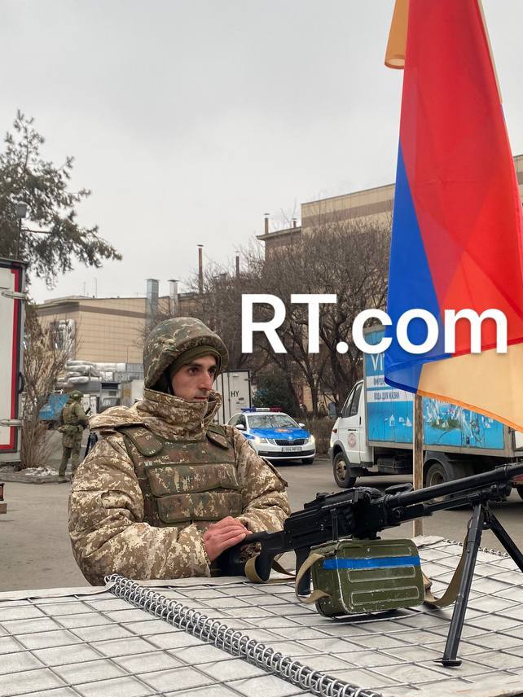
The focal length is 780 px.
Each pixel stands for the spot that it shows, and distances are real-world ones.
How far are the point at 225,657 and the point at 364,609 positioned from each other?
0.45 m

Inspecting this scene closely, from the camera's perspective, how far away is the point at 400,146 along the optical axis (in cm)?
369

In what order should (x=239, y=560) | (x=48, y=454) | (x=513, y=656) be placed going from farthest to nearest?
1. (x=48, y=454)
2. (x=239, y=560)
3. (x=513, y=656)

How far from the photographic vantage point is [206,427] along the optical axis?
3214 millimetres

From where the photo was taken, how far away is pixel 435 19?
11.8 ft

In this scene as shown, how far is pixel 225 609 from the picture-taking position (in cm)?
195

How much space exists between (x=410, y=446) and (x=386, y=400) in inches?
60.7

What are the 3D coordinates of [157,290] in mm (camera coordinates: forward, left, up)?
(57034, 7433, 4190)

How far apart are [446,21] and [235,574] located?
2642mm

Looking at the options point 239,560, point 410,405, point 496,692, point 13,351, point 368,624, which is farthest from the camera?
point 410,405

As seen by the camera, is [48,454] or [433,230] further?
[48,454]

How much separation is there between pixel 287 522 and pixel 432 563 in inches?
21.4

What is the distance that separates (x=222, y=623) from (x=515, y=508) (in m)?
11.3

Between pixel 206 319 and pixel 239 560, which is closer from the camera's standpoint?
pixel 239 560

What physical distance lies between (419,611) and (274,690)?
0.75m

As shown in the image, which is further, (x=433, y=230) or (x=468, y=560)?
(x=433, y=230)

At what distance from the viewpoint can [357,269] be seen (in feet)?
79.1

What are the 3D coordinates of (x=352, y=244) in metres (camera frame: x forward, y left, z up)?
(24.61, -2.88, 3.28)

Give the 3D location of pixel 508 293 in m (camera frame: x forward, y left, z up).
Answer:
(3.30, -1.06, 0.24)

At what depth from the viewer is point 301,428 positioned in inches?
860

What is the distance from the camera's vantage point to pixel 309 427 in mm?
25692

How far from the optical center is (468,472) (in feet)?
38.9

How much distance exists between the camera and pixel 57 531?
10.8m
